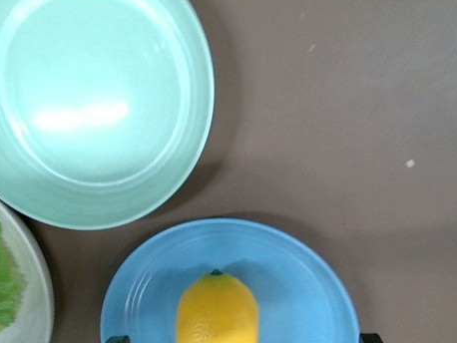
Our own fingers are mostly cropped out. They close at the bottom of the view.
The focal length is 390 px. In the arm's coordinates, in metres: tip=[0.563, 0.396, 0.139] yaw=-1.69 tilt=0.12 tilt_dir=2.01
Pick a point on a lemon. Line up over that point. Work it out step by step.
Lemon: pixel (219, 311)
Where the gripper would land: (272, 252)
Gap right in the image ≈ -0.032 m
Gap up in the image ≈ -0.029 m
Image right, in the arm's axes = (cos(yaw), sin(yaw)) = (cos(-1.69), sin(-1.69)) = (-0.119, -0.993)
Image up, in the arm's axes = (-sin(yaw), cos(yaw)) = (0.993, -0.119)
Move = gap right × image right + gap up × image up = -0.032 × (-0.119, -0.993) + (-0.029) × (0.993, -0.119) = (-0.025, 0.035) m
Goal = tip + move = (0.563, 0.396) + (-0.025, 0.035) = (0.538, 0.431) m
Length of the move = √((-0.025)² + 0.035²) = 0.043 m
Lined up to begin with (within 0.02 m)? 0.043 ≥ 0.02, so no
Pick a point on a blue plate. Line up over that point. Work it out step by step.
Blue plate: pixel (309, 329)
Where the gripper would land: (272, 252)
Gap right in the image ≈ 0.029 m
Gap up in the image ≈ -0.062 m
Image right, in the arm's axes = (cos(yaw), sin(yaw)) = (cos(-1.69), sin(-1.69)) = (-0.119, -0.993)
Image up, in the arm's axes = (-sin(yaw), cos(yaw)) = (0.993, -0.119)
Move = gap right × image right + gap up × image up = 0.029 × (-0.119, -0.993) + (-0.062) × (0.993, -0.119) = (-0.065, -0.021) m
Goal = tip + move = (0.563, 0.396) + (-0.065, -0.021) = (0.498, 0.375) m
Length of the move = √((-0.065)² + (-0.021)²) = 0.068 m
Lined up to begin with (within 0.02 m)? 0.068 ≥ 0.02, so no
